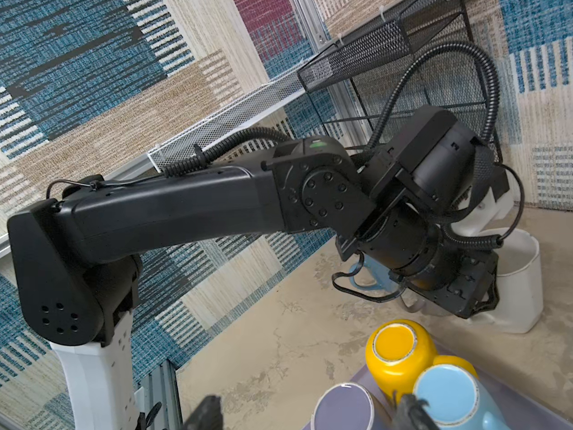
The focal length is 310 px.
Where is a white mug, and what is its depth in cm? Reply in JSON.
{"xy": [517, 314], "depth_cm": 37.2}
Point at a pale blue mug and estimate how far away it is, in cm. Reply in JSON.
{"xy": [462, 408], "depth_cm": 25.9}
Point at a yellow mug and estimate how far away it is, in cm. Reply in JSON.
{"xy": [399, 352], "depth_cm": 33.8}
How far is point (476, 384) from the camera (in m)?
0.270
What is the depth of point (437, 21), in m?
0.481
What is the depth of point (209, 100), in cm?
69.8
